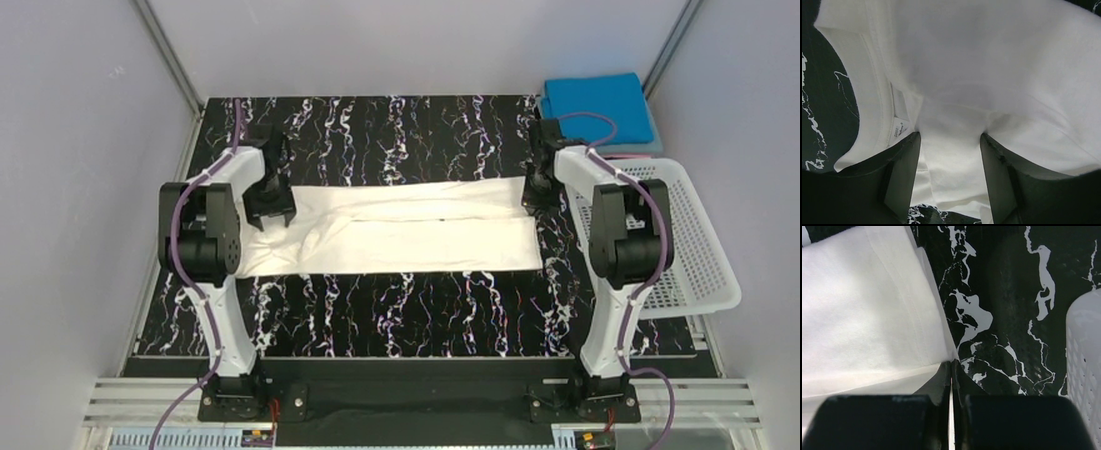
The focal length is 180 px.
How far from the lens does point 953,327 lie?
142mm

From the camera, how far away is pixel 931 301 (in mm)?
128

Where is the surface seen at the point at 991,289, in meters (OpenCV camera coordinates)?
(0.026, -0.035, 0.127)

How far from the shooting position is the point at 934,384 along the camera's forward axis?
0.305ft

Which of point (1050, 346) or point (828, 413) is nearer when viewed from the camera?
point (828, 413)

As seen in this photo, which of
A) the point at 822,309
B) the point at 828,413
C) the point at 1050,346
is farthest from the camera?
the point at 1050,346

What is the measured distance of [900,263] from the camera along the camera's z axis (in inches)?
4.55

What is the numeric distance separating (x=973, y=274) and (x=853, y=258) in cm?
7.6

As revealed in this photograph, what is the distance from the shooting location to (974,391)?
0.084 m

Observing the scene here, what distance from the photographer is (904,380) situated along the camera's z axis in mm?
156

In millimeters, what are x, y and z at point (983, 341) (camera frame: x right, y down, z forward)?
(24, 1, 149)

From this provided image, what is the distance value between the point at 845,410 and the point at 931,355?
11.4cm

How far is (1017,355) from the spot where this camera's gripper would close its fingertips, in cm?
5.7

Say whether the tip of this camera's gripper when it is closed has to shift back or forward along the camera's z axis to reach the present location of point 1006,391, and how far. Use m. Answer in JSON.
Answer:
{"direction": "forward", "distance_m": 0.029}

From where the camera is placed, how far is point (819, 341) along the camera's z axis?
0.139m

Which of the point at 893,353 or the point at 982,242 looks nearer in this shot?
the point at 982,242

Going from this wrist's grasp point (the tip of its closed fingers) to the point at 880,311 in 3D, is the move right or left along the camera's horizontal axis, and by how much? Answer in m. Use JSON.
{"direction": "left", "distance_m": 0.050}

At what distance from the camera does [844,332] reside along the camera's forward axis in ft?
0.446

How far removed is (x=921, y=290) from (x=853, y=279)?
0.044 m

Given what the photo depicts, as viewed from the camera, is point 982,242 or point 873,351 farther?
point 873,351

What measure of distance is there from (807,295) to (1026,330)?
0.525 ft

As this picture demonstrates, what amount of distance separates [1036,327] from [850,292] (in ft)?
0.451

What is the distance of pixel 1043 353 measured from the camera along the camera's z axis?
6.11 inches

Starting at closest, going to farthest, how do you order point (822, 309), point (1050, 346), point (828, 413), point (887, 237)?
1. point (828, 413)
2. point (887, 237)
3. point (822, 309)
4. point (1050, 346)

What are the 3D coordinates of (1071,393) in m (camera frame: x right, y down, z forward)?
(0.089, 0.041, 0.137)

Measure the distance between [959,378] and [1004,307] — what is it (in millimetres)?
65

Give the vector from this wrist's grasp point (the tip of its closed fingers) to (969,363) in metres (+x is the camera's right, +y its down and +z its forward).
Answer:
(0.016, 0.001, 0.011)
